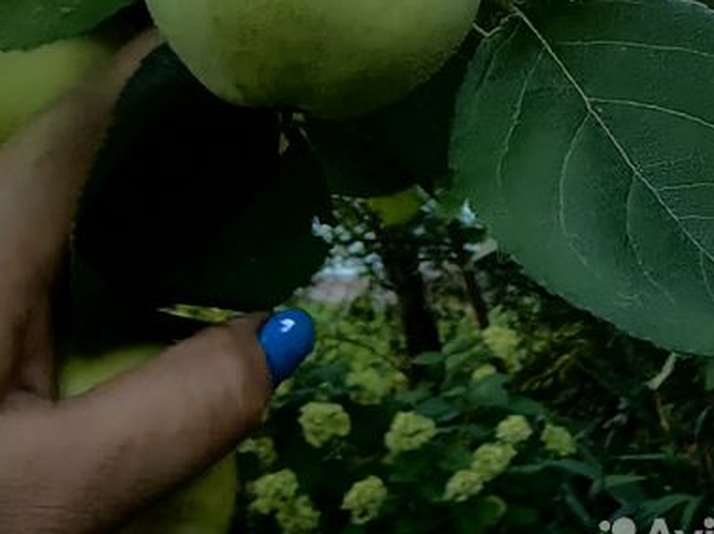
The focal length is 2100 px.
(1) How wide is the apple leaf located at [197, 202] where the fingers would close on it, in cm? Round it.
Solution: 6
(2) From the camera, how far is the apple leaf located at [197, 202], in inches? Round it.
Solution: 19
